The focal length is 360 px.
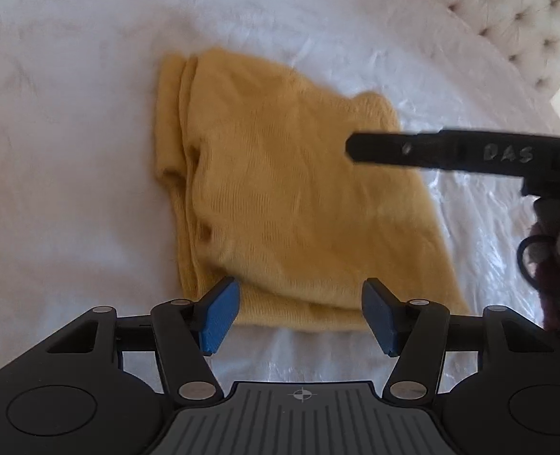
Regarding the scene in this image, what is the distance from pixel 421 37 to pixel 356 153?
86.5 centimetres

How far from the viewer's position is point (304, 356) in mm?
167

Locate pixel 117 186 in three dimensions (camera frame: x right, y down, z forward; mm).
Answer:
(-88, -21, 179)

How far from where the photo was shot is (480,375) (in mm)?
61

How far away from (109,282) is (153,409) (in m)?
0.10

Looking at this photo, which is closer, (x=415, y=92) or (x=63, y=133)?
(x=63, y=133)

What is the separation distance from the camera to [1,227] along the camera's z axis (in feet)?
0.43

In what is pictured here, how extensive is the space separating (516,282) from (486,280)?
6.3 cm

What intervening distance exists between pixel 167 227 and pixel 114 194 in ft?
0.11

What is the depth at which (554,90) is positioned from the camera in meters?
1.06

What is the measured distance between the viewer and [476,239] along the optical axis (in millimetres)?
312

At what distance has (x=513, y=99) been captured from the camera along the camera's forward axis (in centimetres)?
80.6

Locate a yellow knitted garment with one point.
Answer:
(286, 190)

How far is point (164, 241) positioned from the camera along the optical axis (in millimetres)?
174

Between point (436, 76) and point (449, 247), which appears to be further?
point (436, 76)

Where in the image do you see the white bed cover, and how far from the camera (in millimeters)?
(42, 122), 177 millimeters

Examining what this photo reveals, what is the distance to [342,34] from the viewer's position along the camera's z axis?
0.53 meters

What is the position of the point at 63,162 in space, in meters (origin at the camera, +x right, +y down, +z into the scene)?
(-0.121, -0.034, 0.170)

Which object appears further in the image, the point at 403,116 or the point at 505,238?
the point at 403,116
